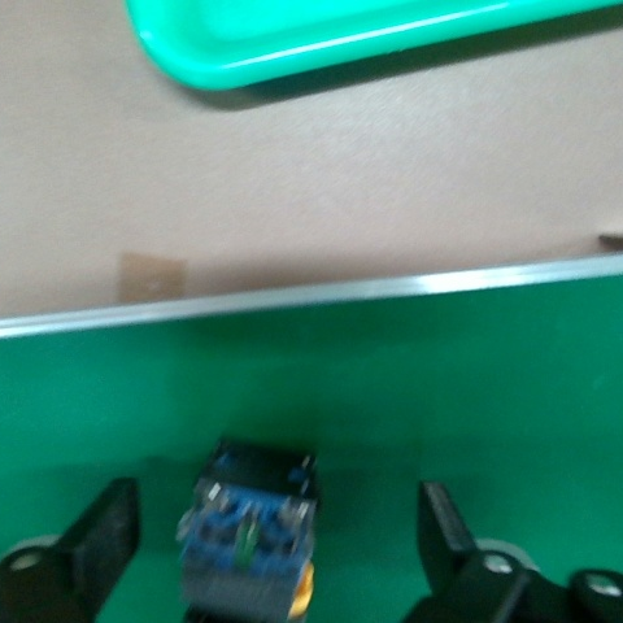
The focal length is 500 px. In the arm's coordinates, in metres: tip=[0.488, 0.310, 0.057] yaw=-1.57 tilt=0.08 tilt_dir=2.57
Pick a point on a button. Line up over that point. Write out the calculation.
Button: pixel (245, 535)
Where the gripper would land: (283, 496)
Offset right in the picture: about -0.007 m
Offset up in the picture: about 0.005 m (as if seen from straight overhead; perspective puts the point's pixel below the landing spot)
Picture right, in the arm's axes = (cos(yaw), sin(yaw)) = (cos(-1.57), sin(-1.57)) = (0.001, -1.000)
Picture up, in the arm's axes = (-sin(yaw), cos(yaw)) = (1.000, 0.001)
Move = offset right * picture right + offset up * picture up = -0.007 * (0.001, -1.000) + 0.005 * (1.000, 0.001) = (0.005, 0.007) m
New position = tip + move = (0.488, 0.310) + (0.005, 0.007) = (0.493, 0.317) m
Distance to move = sqrt(0.005^2 + 0.007^2) = 0.009 m
Already lined up (within 0.02 m)? 0.009 < 0.02, so yes
